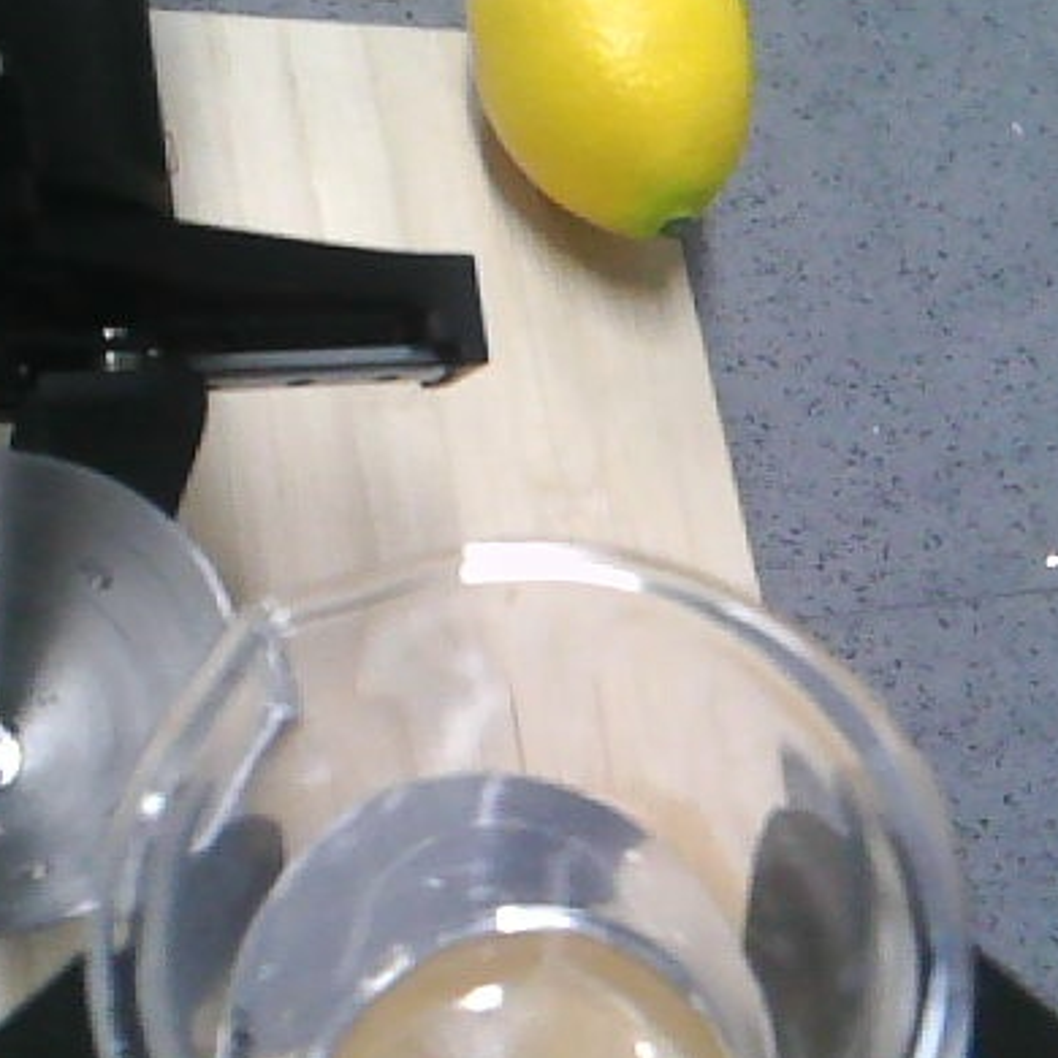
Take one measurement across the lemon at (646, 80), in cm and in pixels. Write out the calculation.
True span ≈ 6.3 cm
Opposite edges: (476, 80), (750, 80)
Span in the image = 750 - 476 = 274 px
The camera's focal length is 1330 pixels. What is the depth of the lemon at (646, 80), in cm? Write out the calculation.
Distance = focal length × true span / span in the image = 1330 × 6.3 / 274 = 30.6 cm
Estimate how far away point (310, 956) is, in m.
0.09
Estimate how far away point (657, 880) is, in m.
0.09
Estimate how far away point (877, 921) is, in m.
0.09
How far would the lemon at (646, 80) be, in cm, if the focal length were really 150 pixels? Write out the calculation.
Distance = focal length × true span / span in the image = 150 × 6.3 / 274 = 3.4 cm
